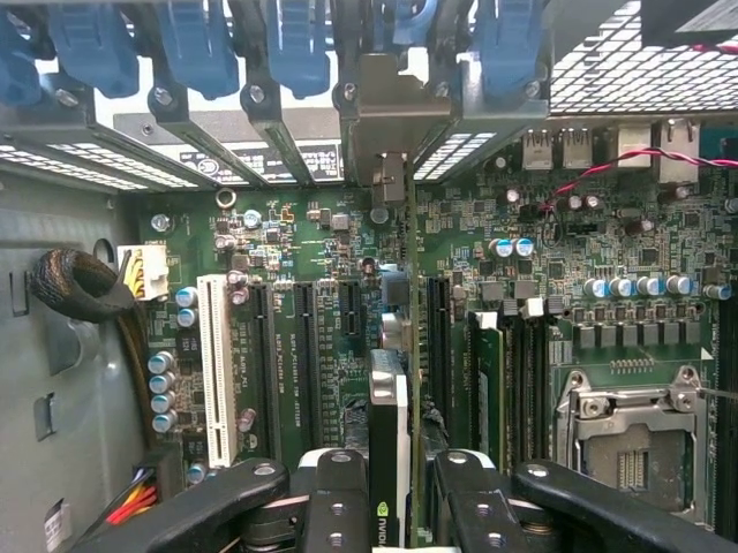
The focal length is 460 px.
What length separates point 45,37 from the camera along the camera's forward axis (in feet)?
0.30

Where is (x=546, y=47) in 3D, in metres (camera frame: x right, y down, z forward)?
(0.039, -0.051, 0.098)

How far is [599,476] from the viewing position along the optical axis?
22.0cm

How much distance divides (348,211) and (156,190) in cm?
8.6

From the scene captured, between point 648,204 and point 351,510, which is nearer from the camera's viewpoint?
point 351,510

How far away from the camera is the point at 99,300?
155mm

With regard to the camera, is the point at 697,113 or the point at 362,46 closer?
the point at 362,46

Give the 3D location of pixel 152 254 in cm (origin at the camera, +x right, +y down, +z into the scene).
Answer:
(-9.2, -1.2, 19.4)

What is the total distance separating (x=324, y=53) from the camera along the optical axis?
0.09 meters

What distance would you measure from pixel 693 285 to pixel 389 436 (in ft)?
0.60

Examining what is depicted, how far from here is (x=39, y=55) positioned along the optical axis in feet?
0.30

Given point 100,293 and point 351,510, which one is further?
point 100,293

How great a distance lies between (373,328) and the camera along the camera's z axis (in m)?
0.21

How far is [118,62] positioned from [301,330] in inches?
5.57

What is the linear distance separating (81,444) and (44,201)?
0.09 m

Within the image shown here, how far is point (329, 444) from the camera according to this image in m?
0.22

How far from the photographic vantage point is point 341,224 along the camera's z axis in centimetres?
20.9
